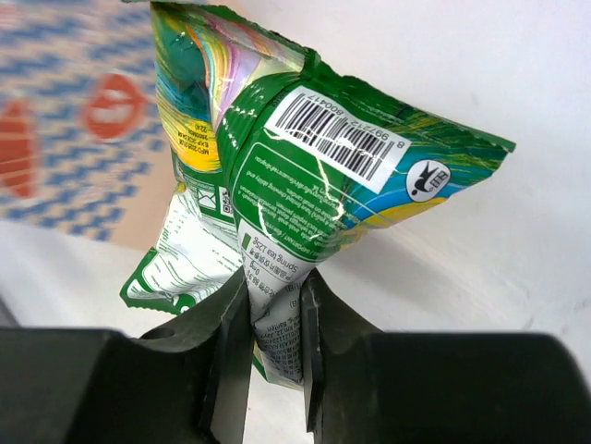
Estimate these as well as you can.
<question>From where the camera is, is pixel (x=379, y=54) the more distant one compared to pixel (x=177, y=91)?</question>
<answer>Yes.</answer>
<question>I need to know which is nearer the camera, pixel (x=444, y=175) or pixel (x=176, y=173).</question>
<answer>Pixel (x=444, y=175).</answer>
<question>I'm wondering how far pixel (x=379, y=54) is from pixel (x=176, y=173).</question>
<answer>29.2cm.</answer>
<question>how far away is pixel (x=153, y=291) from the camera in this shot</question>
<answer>17.6cm.</answer>
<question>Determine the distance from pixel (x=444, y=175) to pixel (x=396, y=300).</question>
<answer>24.6cm.</answer>
